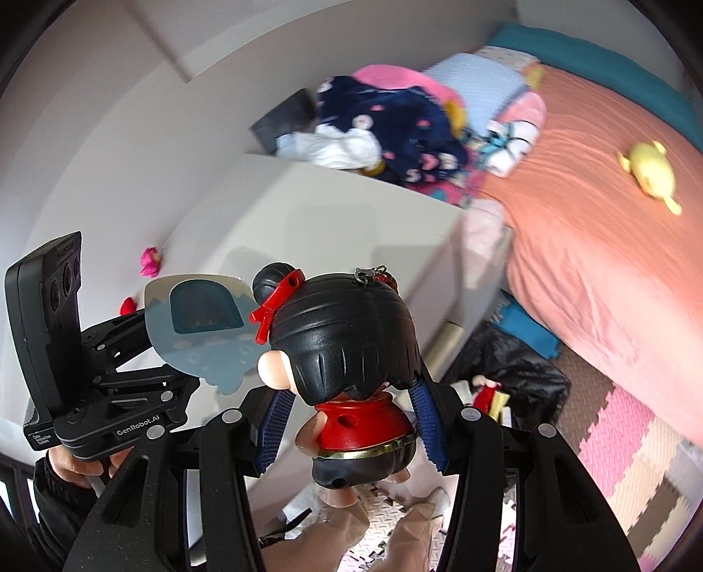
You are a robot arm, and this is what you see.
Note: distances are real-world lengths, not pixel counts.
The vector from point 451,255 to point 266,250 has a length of 8.0 inches.
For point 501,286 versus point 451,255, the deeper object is point 501,286.
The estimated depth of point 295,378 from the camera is 3.4 inches.
